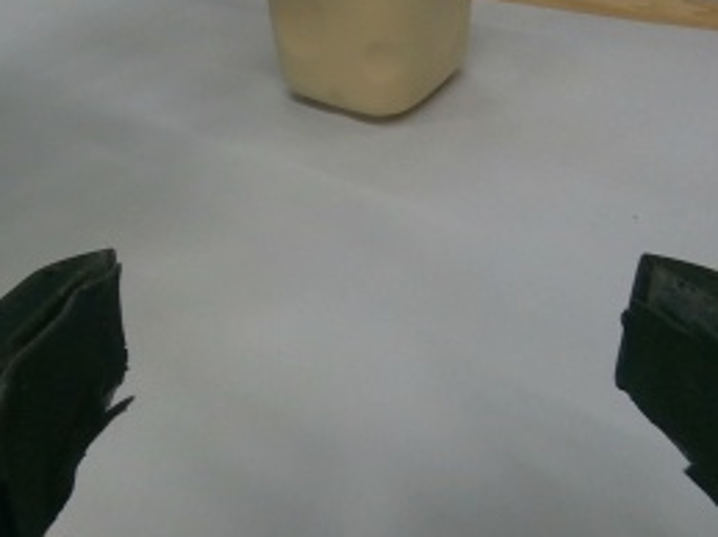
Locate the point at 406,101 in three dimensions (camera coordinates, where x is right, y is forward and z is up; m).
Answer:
(0.022, 0.293, 0.082)

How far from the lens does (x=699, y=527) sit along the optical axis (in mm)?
159

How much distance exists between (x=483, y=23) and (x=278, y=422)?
0.296 metres

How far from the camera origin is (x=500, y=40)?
360 mm

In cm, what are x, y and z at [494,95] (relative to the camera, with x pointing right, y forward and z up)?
(6.9, 31.4, 9.0)

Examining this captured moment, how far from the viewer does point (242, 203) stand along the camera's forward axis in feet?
0.867

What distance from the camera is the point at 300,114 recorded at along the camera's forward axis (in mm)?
315

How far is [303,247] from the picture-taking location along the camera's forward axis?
0.241 meters

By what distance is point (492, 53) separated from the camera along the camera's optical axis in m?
0.347

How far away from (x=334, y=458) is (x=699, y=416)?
11.3 centimetres

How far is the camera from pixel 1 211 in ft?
0.890

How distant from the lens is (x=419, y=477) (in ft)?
0.561

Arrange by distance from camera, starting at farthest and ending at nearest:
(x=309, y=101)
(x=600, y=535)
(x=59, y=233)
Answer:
1. (x=309, y=101)
2. (x=59, y=233)
3. (x=600, y=535)

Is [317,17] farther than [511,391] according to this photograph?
Yes

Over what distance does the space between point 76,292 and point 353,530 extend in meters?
0.113

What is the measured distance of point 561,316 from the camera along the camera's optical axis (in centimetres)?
20.9

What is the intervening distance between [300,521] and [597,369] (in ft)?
0.332

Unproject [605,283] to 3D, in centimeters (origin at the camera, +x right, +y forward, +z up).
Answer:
(8.6, 21.8, -0.5)

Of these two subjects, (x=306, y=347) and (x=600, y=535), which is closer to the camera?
(x=600, y=535)

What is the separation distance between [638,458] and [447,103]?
0.198 m

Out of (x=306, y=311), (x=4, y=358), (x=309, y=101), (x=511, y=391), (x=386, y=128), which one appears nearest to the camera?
(x=4, y=358)

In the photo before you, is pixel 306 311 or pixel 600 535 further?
pixel 306 311

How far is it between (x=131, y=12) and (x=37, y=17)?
80 millimetres
